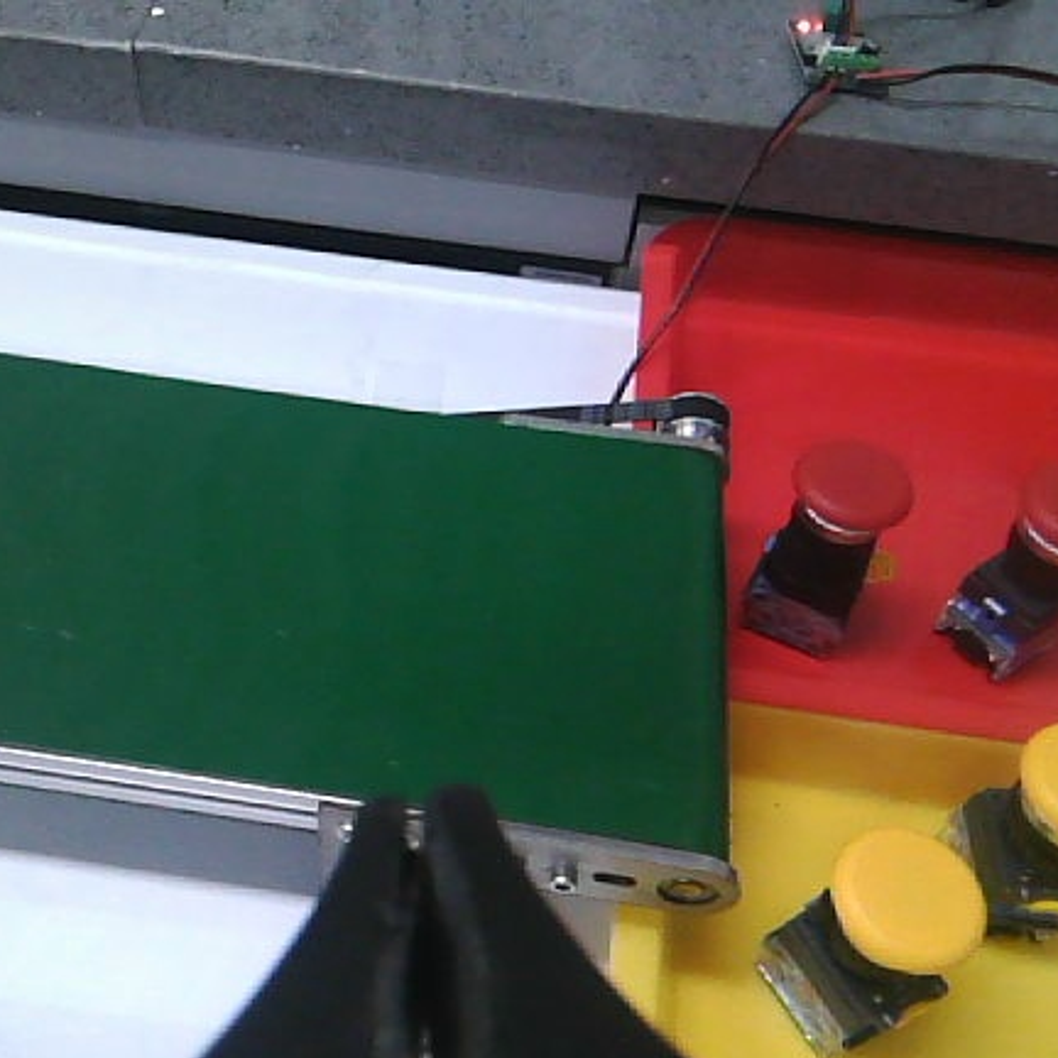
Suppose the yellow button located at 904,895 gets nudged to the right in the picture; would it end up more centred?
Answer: No
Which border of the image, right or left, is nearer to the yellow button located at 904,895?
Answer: Right
